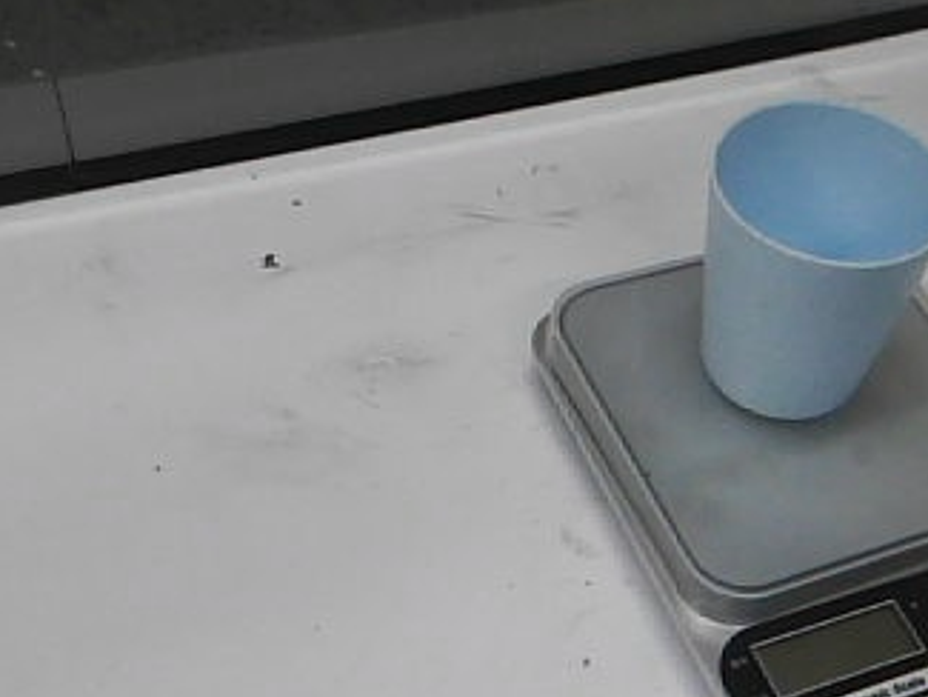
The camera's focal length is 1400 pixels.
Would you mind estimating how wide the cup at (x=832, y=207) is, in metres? For the cup at (x=832, y=207), the width is 0.067 metres.
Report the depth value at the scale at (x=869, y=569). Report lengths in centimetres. The range from the camera to the scale at (x=869, y=569) is 45.6 centimetres.
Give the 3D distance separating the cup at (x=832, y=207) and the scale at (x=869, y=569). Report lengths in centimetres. The scale at (x=869, y=569) lies at a distance from the cup at (x=832, y=207) of about 11.8 centimetres.
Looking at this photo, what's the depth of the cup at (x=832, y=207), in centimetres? From the lens, the cup at (x=832, y=207) is about 45.8 centimetres away.
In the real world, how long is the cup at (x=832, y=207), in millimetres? Taking its longest dimension, the cup at (x=832, y=207) measures about 99 millimetres.
